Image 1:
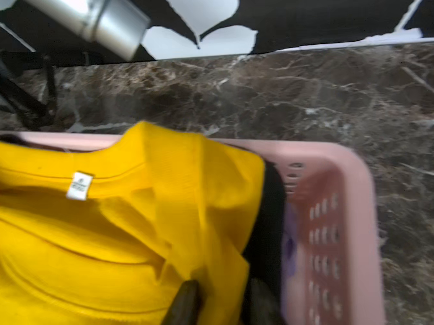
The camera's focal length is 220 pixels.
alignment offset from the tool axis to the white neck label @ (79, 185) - 9.3 centimeters left / 1.3 centimeters up
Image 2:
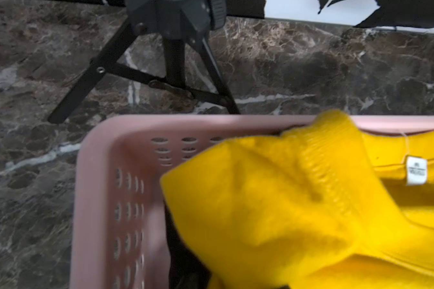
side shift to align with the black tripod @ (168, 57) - 4.3 centimeters left
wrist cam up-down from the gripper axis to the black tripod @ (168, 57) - 8.1 centimeters up
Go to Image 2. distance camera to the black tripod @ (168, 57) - 14.5 centimeters
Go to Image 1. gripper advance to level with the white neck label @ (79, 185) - 5.7 centimeters
